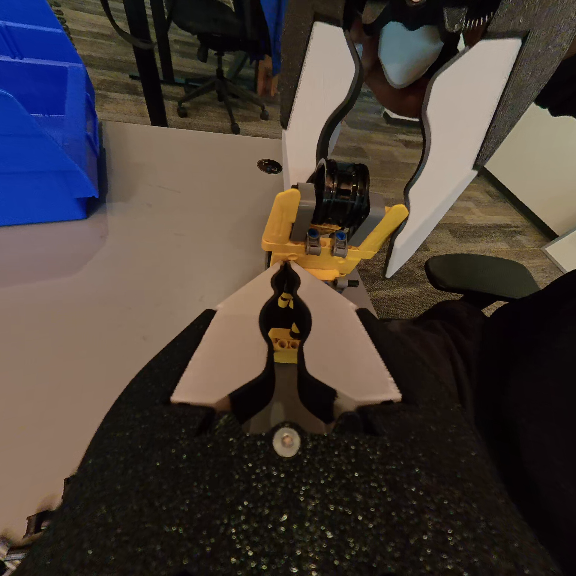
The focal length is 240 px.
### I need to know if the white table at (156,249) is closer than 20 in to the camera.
Yes.

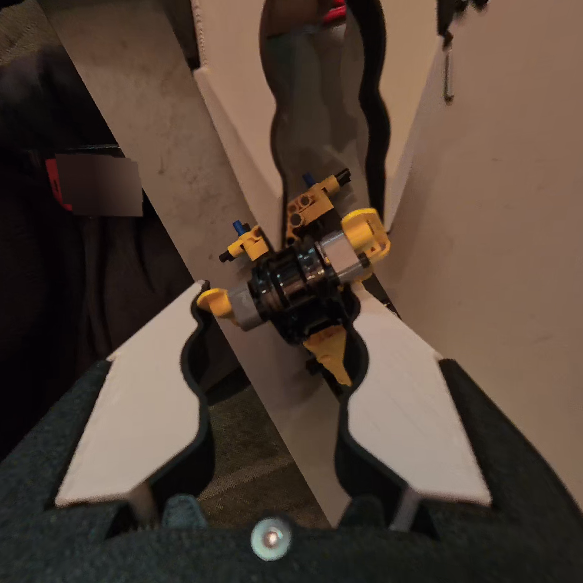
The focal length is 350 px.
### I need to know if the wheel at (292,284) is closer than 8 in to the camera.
Yes.

